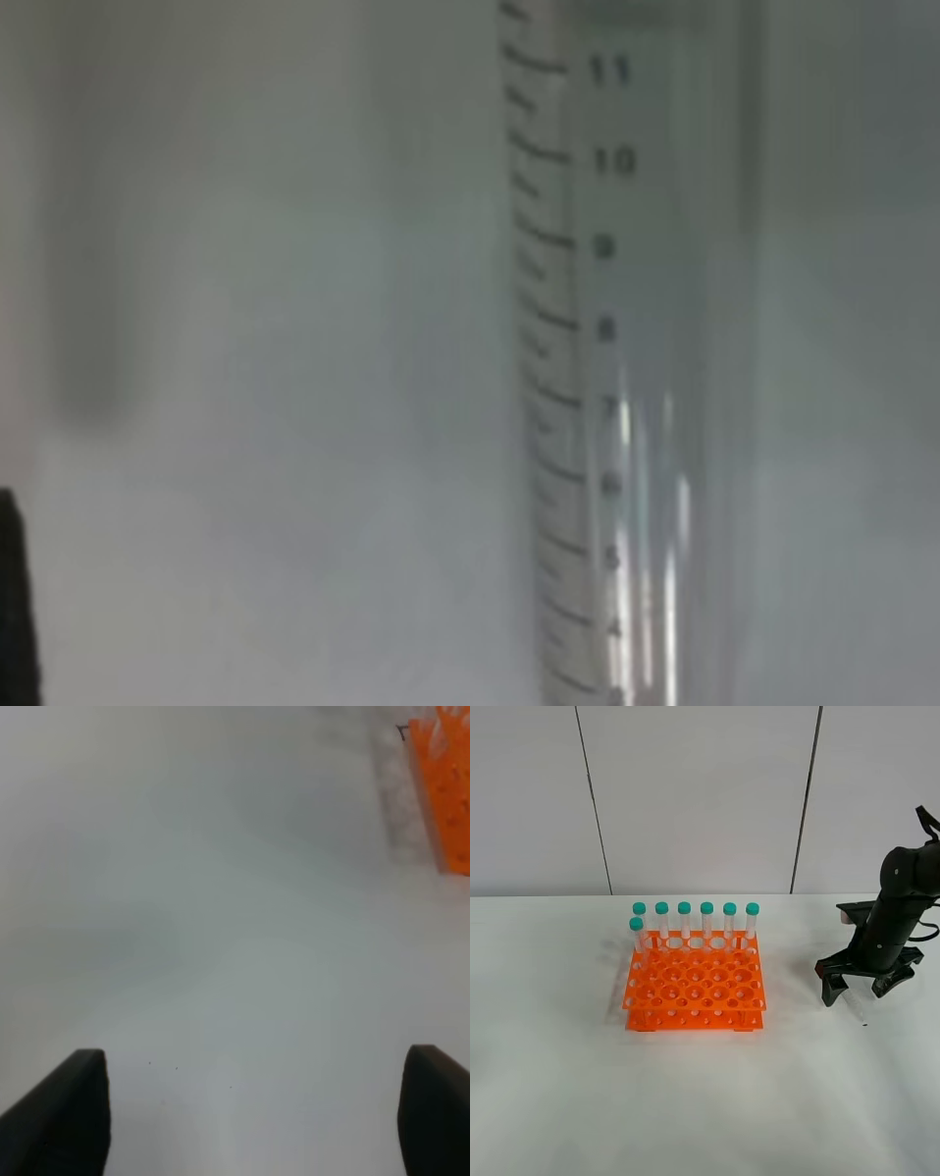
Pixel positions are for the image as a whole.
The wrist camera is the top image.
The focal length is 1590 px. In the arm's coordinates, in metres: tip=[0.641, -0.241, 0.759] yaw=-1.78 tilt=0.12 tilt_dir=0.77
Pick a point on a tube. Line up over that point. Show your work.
Tube: at (618, 245)
Where the gripper would land: (591, 427)
Offset right in the image ≈ 0.002 m
Offset up in the image ≈ 0.018 m
Image right, in the arm's axes = (cos(yaw), sin(yaw)) = (cos(-1.78), sin(-1.78)) = (-0.208, -0.978)
Image up, in the arm's axes = (-sin(yaw), cos(yaw)) = (0.978, -0.208)
Move = offset right × image right + offset up × image up = 0.002 × (-0.208, -0.978) + 0.018 × (0.978, -0.208) = (0.017, -0.006) m
New position = tip + move = (0.641, -0.241) + (0.017, -0.006) = (0.658, -0.247) m
Length of the move = √(0.017² + (-0.006)²) = 0.018 m
Lined up already (within 0.02 m)? 0.018 < 0.02, so yes
